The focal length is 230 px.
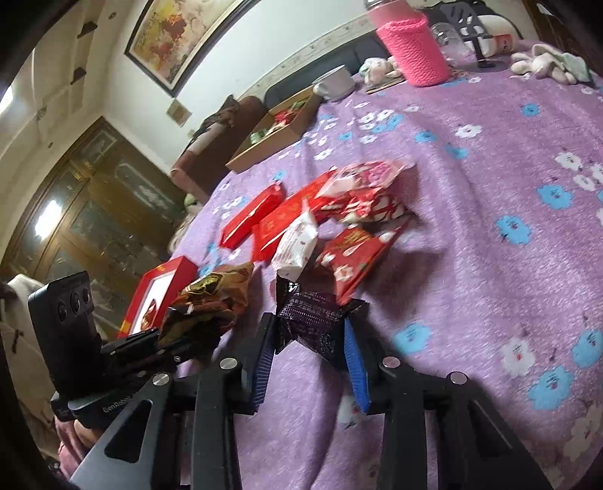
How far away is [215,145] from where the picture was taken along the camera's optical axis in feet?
4.282

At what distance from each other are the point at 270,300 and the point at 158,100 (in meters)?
2.879

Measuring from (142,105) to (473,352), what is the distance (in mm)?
3287

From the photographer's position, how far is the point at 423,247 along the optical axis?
0.415 feet

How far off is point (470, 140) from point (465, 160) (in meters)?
0.030

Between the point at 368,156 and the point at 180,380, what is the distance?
0.235m

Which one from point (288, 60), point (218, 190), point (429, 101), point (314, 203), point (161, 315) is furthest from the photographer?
point (288, 60)

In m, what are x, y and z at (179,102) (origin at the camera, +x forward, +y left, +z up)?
(1.736, 1.335, 1.648)

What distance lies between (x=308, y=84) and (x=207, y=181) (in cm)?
90.6

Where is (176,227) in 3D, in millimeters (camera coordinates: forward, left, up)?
(2920, 1878, 468)

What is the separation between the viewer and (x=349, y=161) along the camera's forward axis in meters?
0.230

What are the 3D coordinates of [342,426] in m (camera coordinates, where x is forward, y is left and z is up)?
(0.095, -0.018, -0.084)

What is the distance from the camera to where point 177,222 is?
2.941m

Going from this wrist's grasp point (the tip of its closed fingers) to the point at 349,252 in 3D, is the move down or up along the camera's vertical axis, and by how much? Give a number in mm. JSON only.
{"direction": "up", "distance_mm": 41}

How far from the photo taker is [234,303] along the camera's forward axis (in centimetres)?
17.9

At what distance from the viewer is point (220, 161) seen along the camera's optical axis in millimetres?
1348

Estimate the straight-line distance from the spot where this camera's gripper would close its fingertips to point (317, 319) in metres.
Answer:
0.017

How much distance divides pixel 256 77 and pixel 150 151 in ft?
6.979

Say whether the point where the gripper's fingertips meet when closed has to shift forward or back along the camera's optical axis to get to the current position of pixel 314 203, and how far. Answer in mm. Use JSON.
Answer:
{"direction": "forward", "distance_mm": 57}

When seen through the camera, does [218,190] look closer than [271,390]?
No

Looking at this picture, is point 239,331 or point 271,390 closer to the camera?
point 271,390

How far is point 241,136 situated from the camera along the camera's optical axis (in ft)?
4.720

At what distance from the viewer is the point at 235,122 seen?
136.8 centimetres

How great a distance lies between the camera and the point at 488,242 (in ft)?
0.318

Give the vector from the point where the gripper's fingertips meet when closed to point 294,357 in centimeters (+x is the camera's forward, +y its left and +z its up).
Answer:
(1.0, 0.9, -2.6)

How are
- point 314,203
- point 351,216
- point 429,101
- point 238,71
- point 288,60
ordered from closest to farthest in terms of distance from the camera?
point 351,216, point 314,203, point 429,101, point 288,60, point 238,71
